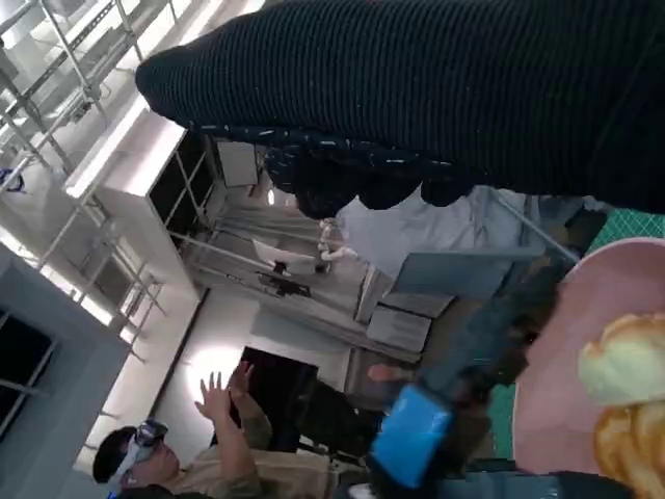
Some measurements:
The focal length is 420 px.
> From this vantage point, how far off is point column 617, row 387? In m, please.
0.258
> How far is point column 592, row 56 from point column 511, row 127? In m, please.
0.017
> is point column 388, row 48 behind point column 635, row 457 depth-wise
nope
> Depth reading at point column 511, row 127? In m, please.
0.083
